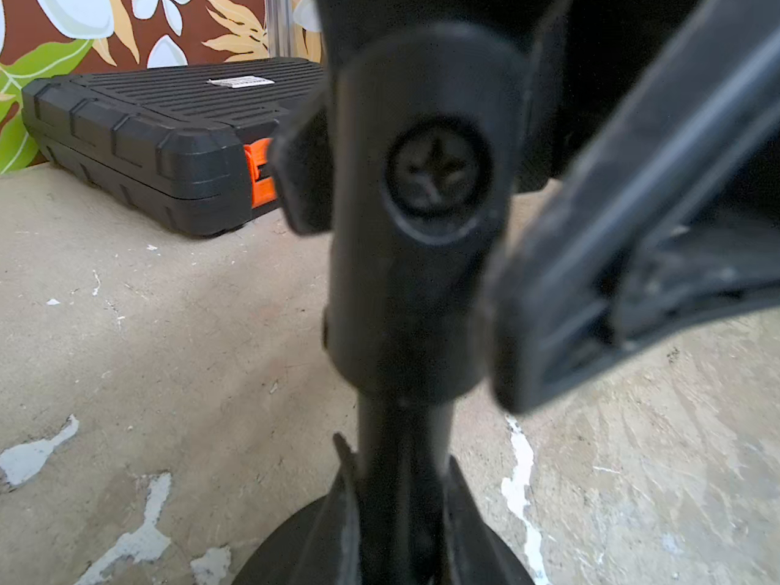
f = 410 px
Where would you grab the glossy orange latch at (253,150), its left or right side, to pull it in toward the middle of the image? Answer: right
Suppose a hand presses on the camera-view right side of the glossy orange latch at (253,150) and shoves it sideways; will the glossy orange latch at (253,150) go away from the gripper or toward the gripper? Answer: away from the gripper
